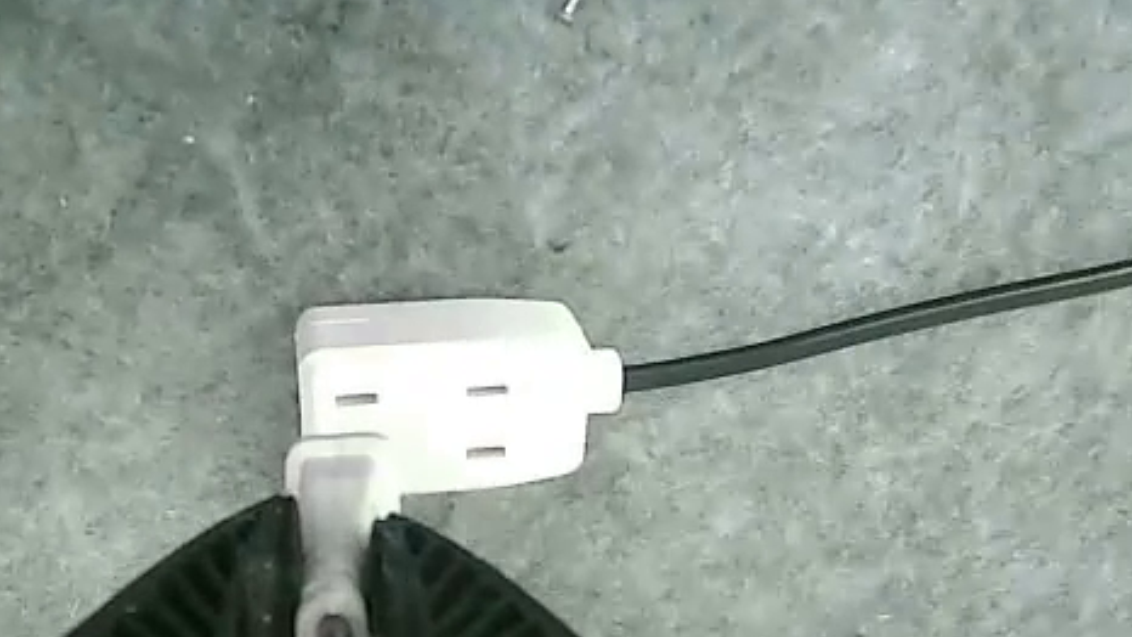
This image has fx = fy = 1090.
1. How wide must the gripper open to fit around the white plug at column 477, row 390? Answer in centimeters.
approximately 3.3cm
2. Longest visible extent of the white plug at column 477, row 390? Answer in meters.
approximately 0.058m
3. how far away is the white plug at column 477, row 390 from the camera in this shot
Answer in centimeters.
approximately 18.2cm
